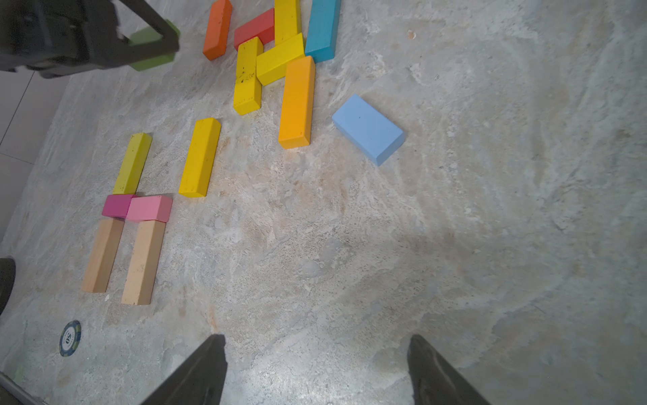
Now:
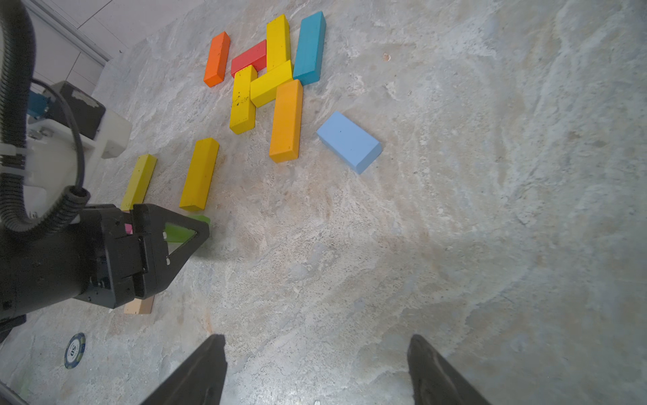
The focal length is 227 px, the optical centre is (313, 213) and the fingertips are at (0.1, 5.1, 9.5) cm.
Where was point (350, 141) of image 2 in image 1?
[369, 129]
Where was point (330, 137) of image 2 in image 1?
[346, 123]
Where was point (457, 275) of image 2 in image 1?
[485, 280]
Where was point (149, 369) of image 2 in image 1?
[150, 361]
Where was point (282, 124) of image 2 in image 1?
[292, 105]
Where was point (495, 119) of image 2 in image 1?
[533, 111]
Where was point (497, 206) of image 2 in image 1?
[531, 209]
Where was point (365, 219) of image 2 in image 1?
[383, 215]
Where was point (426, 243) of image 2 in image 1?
[451, 245]
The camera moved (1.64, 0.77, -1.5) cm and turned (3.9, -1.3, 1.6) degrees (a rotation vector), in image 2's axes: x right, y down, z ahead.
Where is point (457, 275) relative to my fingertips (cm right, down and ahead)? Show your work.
Match in image 1: (485, 280)
Lens distortion: small
With the camera's turn undone = (485, 280) rotated by (-3.9, 1.3, -1.6) degrees = (499, 293)
Parallax in x = 499 - 457 = 42 px
Pixels from centre = 499 - 313 = 186 px
Depth = (focal length * move right - pixels from centre * move ahead) / parallax = (227 * 1.64 - 186 * (-1.5)) / 42 = (372.28 - (-279)) / 42 = 651.28 / 42 = 15.5 cm
Right of the camera: about 9.9 cm
Down from the camera: about 3.9 cm
Offset = (right, down, depth) - fingertips = (9.9, 3.9, 15.5) - (0.1, 5.1, 9.5) = (9.8, -1.2, 6.0) cm
Would the fingertips close on that exact spot? no
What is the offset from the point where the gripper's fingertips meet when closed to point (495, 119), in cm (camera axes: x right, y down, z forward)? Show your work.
Match in image 1: (533, 111)
Lens distortion: small
With the camera's turn undone = (533, 111) rotated by (-3.9, 1.3, -1.6) degrees = (534, 121)
Parallax in x = 534 - 495 = 39 px
Pixels from centre = 534 - 313 = 221 px
Depth = (focal length * move right - pixels from centre * move ahead) / parallax = (227 * 1.64 - 221 * (-1.5)) / 39 = (372.28 - (-331.5)) / 39 = 703.78 / 39 = 18.0 cm
Right of the camera: about 14.4 cm
Down from the camera: about -7.0 cm
Offset = (right, down, depth) - fingertips = (14.4, -7.0, 18.0) - (0.1, 5.1, 9.5) = (14.3, -12.1, 8.5) cm
Would the fingertips close on that exact spot? no
